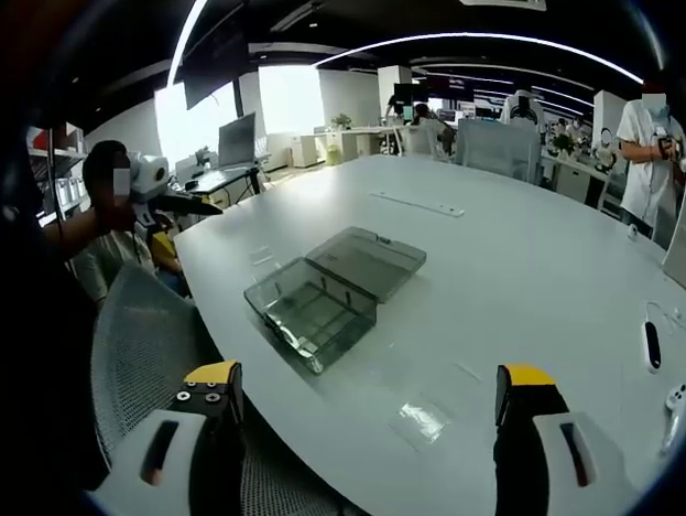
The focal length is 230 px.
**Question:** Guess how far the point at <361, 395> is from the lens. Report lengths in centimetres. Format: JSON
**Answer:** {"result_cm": 22.0}

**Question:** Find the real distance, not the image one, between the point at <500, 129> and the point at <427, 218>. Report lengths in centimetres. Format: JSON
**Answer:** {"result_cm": 87.0}

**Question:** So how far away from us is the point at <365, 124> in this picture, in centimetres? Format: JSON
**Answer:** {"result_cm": 546.5}

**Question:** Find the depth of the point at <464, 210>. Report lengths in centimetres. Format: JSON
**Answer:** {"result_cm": 56.5}

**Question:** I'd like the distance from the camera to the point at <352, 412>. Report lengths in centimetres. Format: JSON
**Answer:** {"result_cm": 20.3}

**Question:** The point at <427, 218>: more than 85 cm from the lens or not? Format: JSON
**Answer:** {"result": false}

